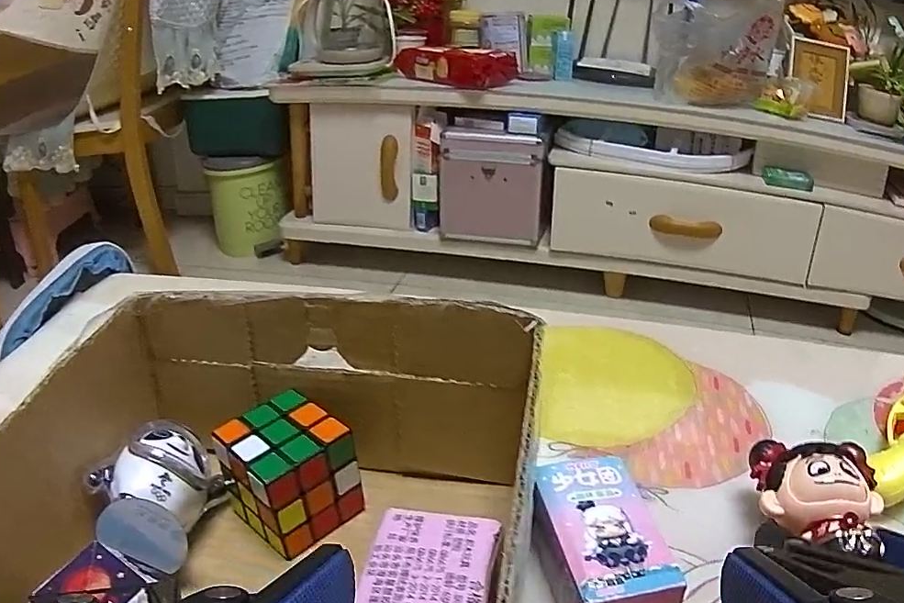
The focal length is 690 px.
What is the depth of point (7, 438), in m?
0.218
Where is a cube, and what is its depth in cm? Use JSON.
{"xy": [285, 453], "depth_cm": 26.7}
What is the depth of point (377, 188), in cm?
122.4
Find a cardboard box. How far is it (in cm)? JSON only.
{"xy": [433, 384], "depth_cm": 29.2}
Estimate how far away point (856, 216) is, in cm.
113.6
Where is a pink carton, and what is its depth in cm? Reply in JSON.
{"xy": [617, 582], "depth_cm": 24.6}
